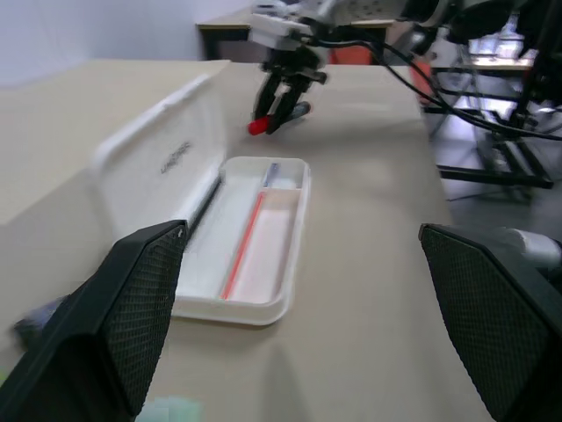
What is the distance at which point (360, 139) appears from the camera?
0.42m

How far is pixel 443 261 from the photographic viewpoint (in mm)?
90

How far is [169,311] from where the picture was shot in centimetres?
8.5

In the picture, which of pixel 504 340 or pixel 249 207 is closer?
pixel 504 340

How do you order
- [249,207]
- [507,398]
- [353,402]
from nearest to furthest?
[507,398]
[353,402]
[249,207]

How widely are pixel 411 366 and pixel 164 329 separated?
13.9cm

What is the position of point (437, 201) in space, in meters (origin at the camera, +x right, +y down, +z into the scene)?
(0.139, -0.009, 0.304)

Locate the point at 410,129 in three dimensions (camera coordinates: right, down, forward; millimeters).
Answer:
(167, -106, 442)

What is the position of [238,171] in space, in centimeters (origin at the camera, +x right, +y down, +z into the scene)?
(-4.2, -4.1, 34.8)

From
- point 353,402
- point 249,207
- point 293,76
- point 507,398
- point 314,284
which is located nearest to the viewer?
point 507,398

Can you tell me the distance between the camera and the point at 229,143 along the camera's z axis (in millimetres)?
415

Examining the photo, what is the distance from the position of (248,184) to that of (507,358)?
0.911 ft

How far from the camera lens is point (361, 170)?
351 millimetres

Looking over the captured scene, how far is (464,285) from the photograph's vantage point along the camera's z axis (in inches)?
3.10

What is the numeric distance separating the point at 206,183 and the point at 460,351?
0.27 metres

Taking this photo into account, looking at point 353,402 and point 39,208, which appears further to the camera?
point 39,208

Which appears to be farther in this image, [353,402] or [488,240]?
[353,402]

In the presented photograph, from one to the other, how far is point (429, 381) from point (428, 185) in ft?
0.68

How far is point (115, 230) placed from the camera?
19.0 centimetres

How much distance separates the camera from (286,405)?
158 mm

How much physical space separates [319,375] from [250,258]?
0.311 feet

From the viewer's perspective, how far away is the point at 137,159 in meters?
0.21

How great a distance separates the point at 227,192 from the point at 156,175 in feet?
0.29
